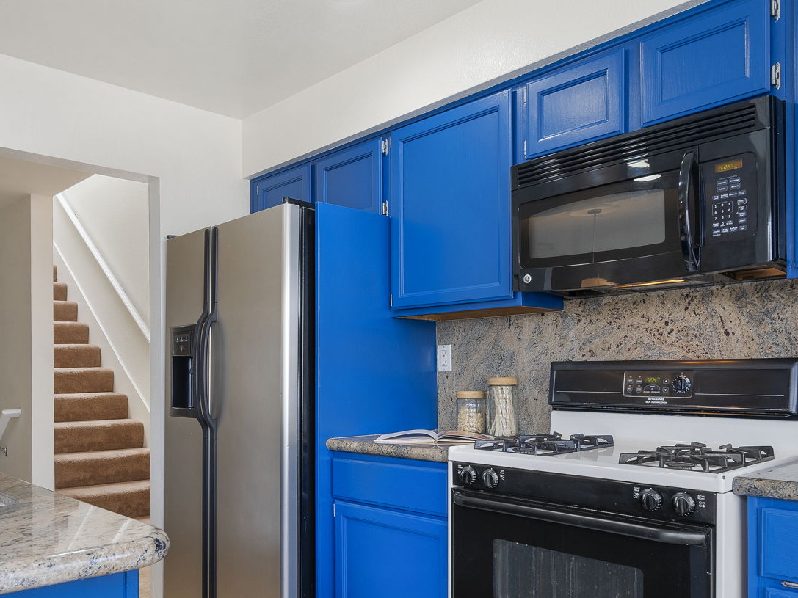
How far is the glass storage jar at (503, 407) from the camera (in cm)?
275.0
